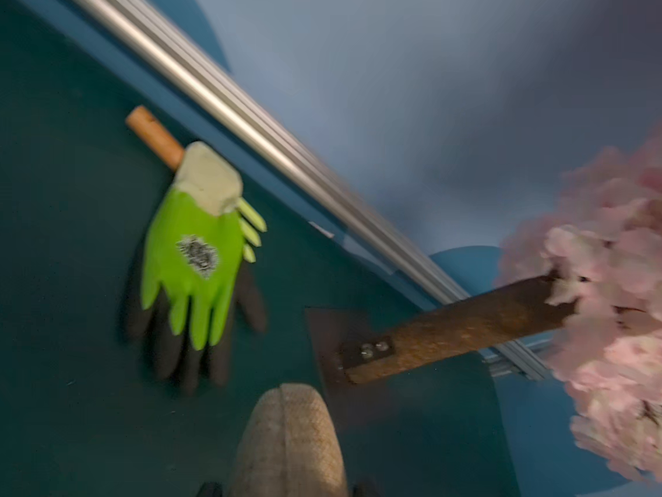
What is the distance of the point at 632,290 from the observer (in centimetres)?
29.2

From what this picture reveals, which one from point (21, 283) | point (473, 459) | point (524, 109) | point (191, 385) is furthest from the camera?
point (473, 459)

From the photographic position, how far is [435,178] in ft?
1.78

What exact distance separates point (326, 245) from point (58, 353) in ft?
1.25

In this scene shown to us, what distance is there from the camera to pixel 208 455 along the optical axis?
0.30 m

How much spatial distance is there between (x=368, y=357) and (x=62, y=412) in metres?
0.31

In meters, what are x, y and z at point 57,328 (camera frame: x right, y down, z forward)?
(-0.195, 0.054, 0.256)

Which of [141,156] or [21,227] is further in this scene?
[141,156]

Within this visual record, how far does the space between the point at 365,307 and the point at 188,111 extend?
0.35m

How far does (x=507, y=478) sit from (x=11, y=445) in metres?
0.77

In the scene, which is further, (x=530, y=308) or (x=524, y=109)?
(x=524, y=109)

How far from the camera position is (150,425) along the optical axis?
27.8 centimetres

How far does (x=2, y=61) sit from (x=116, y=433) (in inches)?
11.96

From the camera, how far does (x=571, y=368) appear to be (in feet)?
1.08

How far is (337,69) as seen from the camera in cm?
43.0

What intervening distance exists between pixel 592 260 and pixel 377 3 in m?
0.28

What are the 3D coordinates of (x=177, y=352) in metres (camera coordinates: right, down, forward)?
(-0.123, 0.078, 0.297)

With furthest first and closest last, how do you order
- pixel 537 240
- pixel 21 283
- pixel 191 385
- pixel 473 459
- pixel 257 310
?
pixel 473 459
pixel 257 310
pixel 537 240
pixel 191 385
pixel 21 283

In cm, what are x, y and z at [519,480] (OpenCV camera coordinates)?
(33.9, 39.8, 74.6)

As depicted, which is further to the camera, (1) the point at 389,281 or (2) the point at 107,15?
(1) the point at 389,281

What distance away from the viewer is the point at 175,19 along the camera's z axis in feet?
1.28

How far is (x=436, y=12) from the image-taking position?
1.285 feet

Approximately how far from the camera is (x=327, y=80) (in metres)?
0.44
